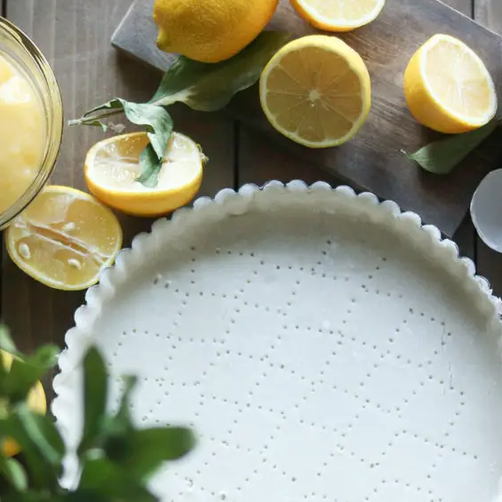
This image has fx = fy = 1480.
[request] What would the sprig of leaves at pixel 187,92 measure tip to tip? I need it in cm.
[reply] 12.3cm
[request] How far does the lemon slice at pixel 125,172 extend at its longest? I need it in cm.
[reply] 6.1cm
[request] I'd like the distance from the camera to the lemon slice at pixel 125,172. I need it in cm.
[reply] 77.6cm
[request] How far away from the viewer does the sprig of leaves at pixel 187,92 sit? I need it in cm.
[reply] 78.1cm
